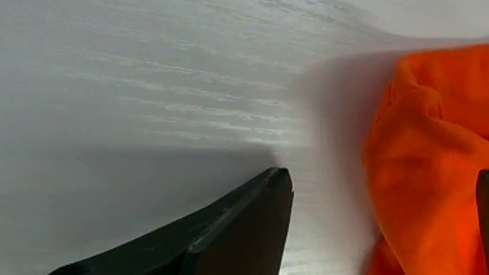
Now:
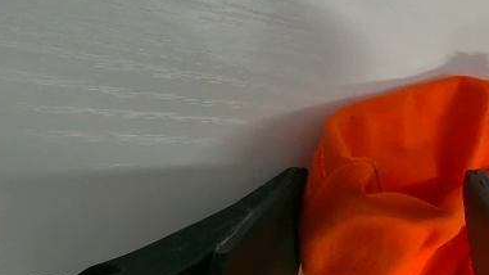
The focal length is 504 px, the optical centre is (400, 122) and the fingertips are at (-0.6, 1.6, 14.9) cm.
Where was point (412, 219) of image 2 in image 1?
[472, 156]
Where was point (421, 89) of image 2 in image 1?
[487, 50]
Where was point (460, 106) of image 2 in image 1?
out of view
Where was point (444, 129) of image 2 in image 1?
out of view
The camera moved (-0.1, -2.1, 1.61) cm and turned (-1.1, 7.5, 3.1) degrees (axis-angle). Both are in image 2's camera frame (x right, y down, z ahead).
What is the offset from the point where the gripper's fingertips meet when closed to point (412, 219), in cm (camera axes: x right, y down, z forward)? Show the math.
Match in image 1: (472, 156)
Lens distortion: small
Without the rotation = (472, 156) rotated by (1.1, -7.5, -3.1) degrees = (407, 144)
Parallax in y = 144 - 219 = -75 px
Pixels from centre = 144 - 122 = 22 px
Depth = (focal length * move down - pixels from centre * move ahead) / parallax = (504 * (-2.1) - 22 * 1.61) / (-75) = (-1058.4 - 35.42) / (-75) = -1093.82 / (-75) = 14.6 cm
Right of the camera = (x - centre x) * depth / focal length = (412 - 400) * 14.6 / 504 = 0.3 cm
Down from the camera = (y - centre y) * depth / focal length = (219 - 122) * 14.6 / 504 = 2.8 cm
From the fingertips = (right, down, depth) - fingertips = (0.3, 2.8, 14.6) - (-0.6, 1.6, 14.9) = (0.9, 1.2, -0.3) cm
Is that point where the fingertips would close? yes
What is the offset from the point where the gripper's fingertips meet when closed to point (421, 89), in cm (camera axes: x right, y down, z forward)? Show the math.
Match in image 1: (487, 50)
Lens distortion: small
Without the rotation = (487, 50) rotated by (1.1, -7.5, -3.1) degrees = (416, 38)
Parallax in y = 38 - 89 = -51 px
Pixels from centre = 38 - 122 = -84 px
Depth = (focal length * move down - pixels from centre * move ahead) / parallax = (504 * (-2.1) - (-84) * 1.61) / (-51) = (-1058.4 - (-135.24)) / (-51) = -923.16 / (-51) = 18.1 cm
Right of the camera = (x - centre x) * depth / focal length = (421 - 400) * 18.1 / 504 = 0.8 cm
Down from the camera = (y - centre y) * depth / focal length = (89 - 122) * 18.1 / 504 = -1.2 cm
From the fingertips = (right, down, depth) - fingertips = (0.8, -1.2, 18.1) - (-0.6, 1.6, 14.9) = (1.4, -2.8, 3.2) cm
Is that point where the fingertips would close? no
